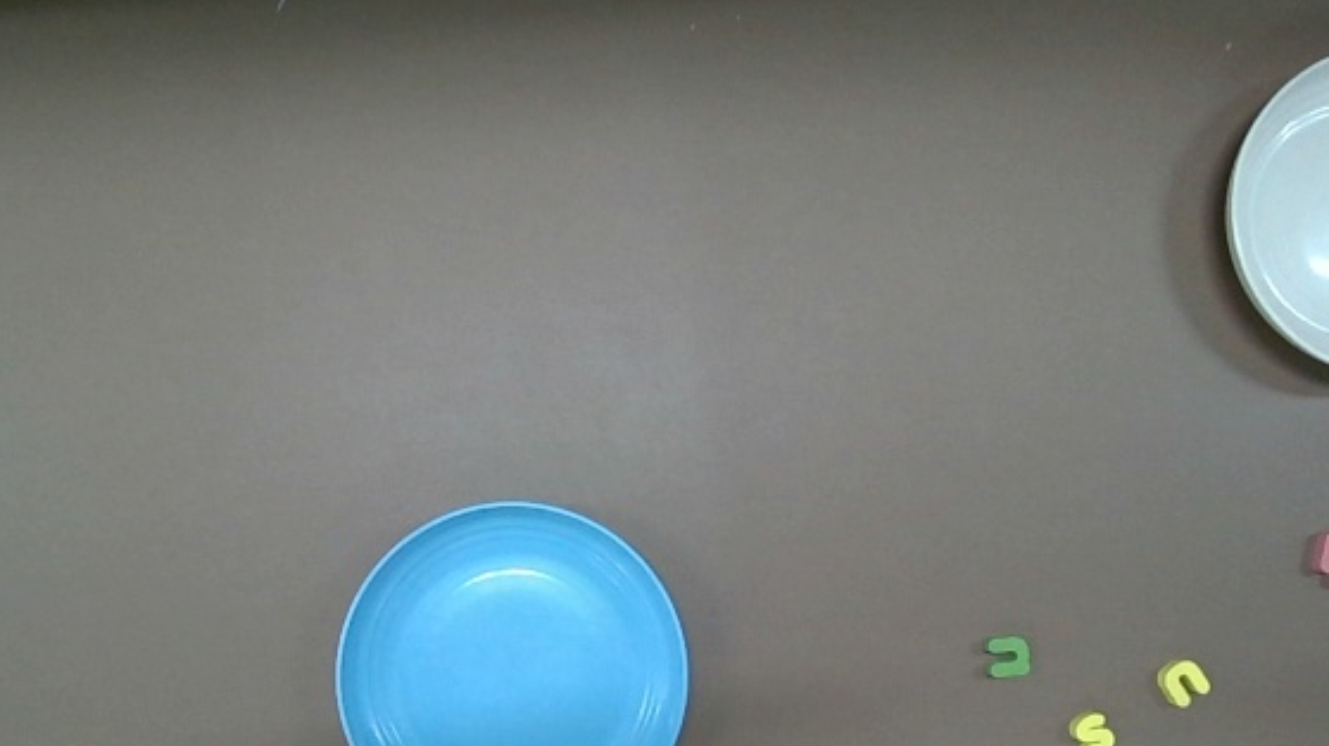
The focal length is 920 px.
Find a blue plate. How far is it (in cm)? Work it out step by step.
Position in the image: (512, 668)
Opposite edges: (338, 678), (685, 678)
Size in pixels = 685 - 338 = 347 px
True size: about 19.8 cm
Distance from the camera = focal length * true size / size in pixels = 920 * 19.8 / 347 = 52.5 cm
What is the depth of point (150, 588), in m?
0.544
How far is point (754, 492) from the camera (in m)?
0.552
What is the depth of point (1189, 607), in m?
0.553
